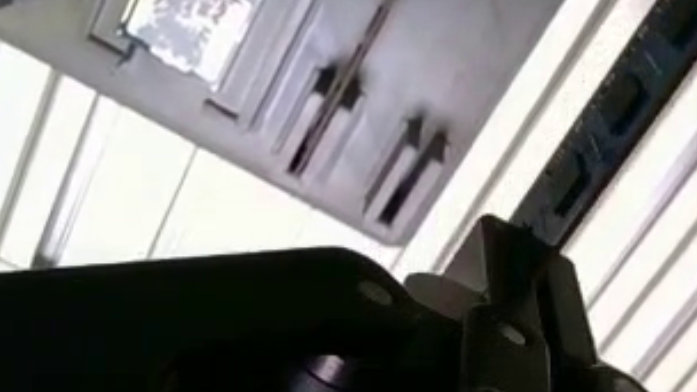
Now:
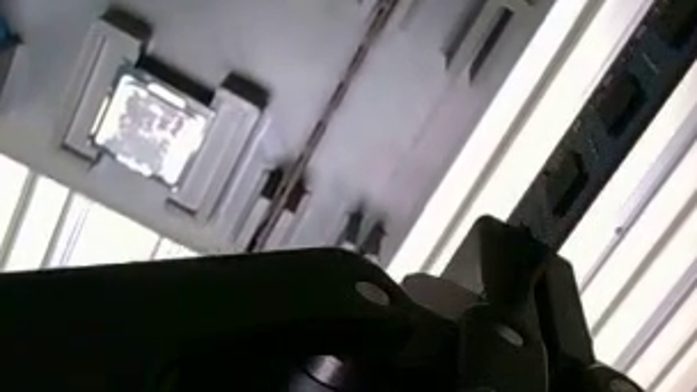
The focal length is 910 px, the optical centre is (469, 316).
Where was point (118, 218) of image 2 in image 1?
[149, 126]
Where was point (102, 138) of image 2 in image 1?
[134, 27]
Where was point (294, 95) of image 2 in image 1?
out of view
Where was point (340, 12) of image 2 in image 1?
out of view
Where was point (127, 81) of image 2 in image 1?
out of view
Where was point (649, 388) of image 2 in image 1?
out of view
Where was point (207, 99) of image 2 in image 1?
out of view
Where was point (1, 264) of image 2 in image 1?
[18, 181]
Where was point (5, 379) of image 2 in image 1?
on the gripper
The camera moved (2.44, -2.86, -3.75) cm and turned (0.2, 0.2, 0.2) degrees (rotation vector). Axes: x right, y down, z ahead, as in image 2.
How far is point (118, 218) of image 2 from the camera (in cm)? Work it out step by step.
In image 1: (149, 126)
Lens distortion: small
Corrected for the turn = (149, 126) rotated by (-0.2, -0.2, -0.2) degrees = (145, 130)
Disparity in y = 130 - 218 = -88 px
Pixels from centre = 130 - 316 = -186 px
Depth = (focal length * move down - pixels from centre * move ahead) / disparity = (910 * (-2.86) - (-186) * (-3.75)) / (-88) = (-2602.6 - 697.5) / (-88) = -3300.1 / (-88) = 37.5 cm
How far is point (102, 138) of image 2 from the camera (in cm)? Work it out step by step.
In image 1: (134, 27)
Lens distortion: small
Corrected for the turn = (134, 27) rotated by (-0.2, -0.2, -0.2) degrees = (130, 31)
Disparity in y = 31 - 138 = -107 px
Pixels from centre = 31 - 316 = -285 px
Depth = (focal length * move down - pixels from centre * move ahead) / disparity = (910 * (-2.86) - (-285) * (-3.75)) / (-107) = (-2602.6 - 1068.75) / (-107) = -3671.35 / (-107) = 34.3 cm
